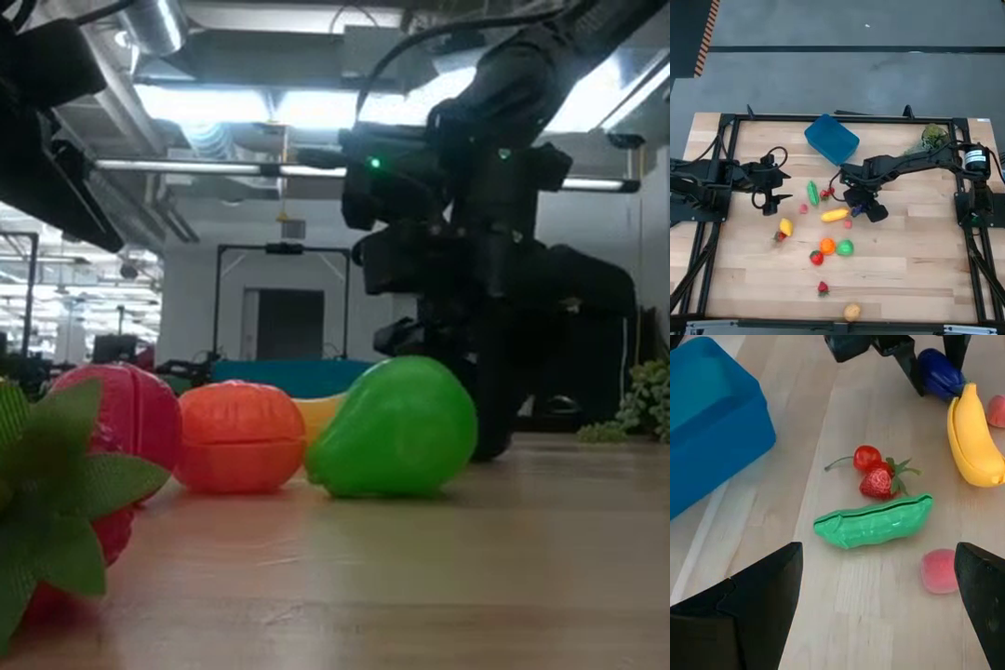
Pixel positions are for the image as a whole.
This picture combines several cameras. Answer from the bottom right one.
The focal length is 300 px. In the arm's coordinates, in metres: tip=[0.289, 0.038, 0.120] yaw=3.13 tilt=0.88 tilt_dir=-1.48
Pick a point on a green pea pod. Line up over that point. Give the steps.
Green pea pod: pixel (873, 519)
Going straight down, the gripper lands at: (890, 617)
Error right in the picture ≈ -0.008 m
Error up in the picture ≈ 0.065 m
Picture right, in the arm's axes = (cos(yaw), sin(yaw)) = (cos(3.13), sin(3.13)) = (-1.000, 0.012)
Picture up, in the arm's axes = (-sin(yaw), cos(yaw)) = (-0.012, -1.000)
Move = error right * picture right + error up * picture up = -0.008 * (-1.000, 0.012) + 0.065 * (-0.012, -1.000) = (0.007, -0.065) m
New position = tip + move = (0.289, 0.038) + (0.007, -0.065) = (0.296, -0.027) m
Length of the move = sqrt(0.007^2 + (-0.065)^2) = 0.065 m
Already lined up (within 0.02 m)? 0.065 >= 0.02, so no
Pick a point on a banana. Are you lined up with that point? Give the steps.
Banana: pixel (973, 441)
Going straight down, the gripper lands at: (890, 617)
Error right in the picture ≈ 0.076 m
Error up in the picture ≈ 0.126 m
Picture right, in the arm's axes = (cos(yaw), sin(yaw)) = (cos(3.13), sin(3.13)) = (-1.000, 0.012)
Picture up, in the arm's axes = (-sin(yaw), cos(yaw)) = (-0.012, -1.000)
Move = error right * picture right + error up * picture up = 0.076 * (-1.000, 0.012) + 0.126 * (-0.012, -1.000) = (-0.078, -0.125) m
New position = tip + move = (0.289, 0.038) + (-0.078, -0.125) = (0.211, -0.087) m
Length of the move = sqrt((-0.078)^2 + (-0.125)^2) = 0.147 m
Lined up (within 0.02 m)? 0.147 >= 0.02, so no
